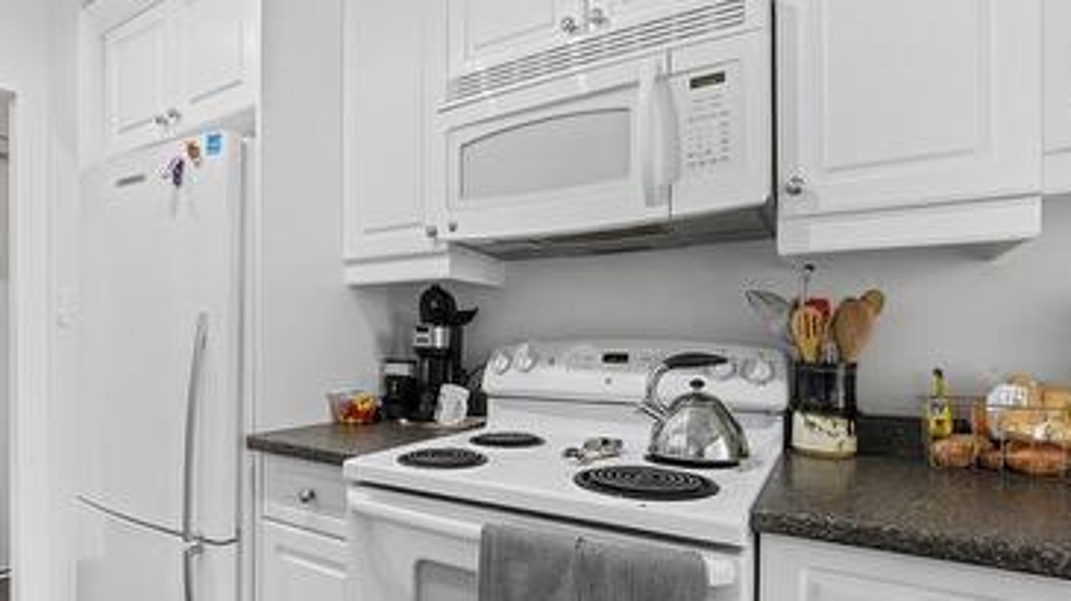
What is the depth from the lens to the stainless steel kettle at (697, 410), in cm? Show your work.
Edge pixels: (694, 351), (694, 467)
Real size across the line of sight ≈ 23.2 cm
Size in pixels = 467 - 351 = 116 px
Focal length ≈ 610 px
Depth = focal length * real size / size in pixels = 610 * 23.2 / 116 = 122.0 cm
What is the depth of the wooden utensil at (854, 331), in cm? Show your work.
Edge pixels: (872, 290), (840, 361)
Real size across the line of sight ≈ 17.7 cm
Size in pixels = sqrt((872 - 840)^2 + (361 - 290)^2) = 78 px
Depth = focal length * real size / size in pixels = 610 * 17.7 / 78 = 138.4 cm
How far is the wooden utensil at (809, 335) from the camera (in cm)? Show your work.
Edge pixels: (813, 300), (807, 362)
Real size across the line of sight ≈ 14.3 cm
Size in pixels = sqrt((813 - 807)^2 + (362 - 300)^2) = 62 px
Depth = focal length * real size / size in pixels = 610 * 14.3 / 62 = 140.7 cm
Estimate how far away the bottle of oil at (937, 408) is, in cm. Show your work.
Edge pixels: (932, 369), (942, 438)
Real size across the line of sight ≈ 14.7 cm
Size in pixels = sqrt((942 - 932)^2 + (438 - 369)^2) = 70 px
Depth = focal length * real size / size in pixels = 610 * 14.7 / 70 = 128.1 cm
